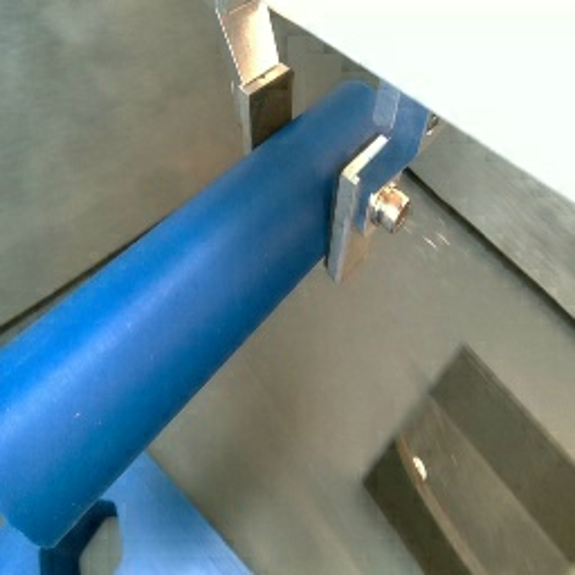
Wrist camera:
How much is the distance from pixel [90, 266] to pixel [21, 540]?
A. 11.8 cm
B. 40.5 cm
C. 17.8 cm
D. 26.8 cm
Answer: C. 17.8 cm
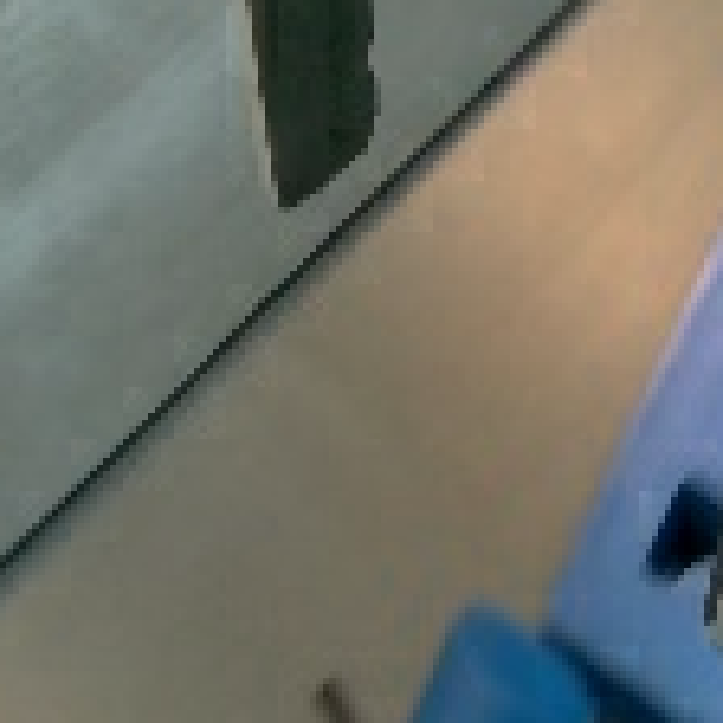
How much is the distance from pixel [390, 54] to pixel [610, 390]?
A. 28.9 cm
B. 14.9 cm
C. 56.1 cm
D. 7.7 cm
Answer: B. 14.9 cm
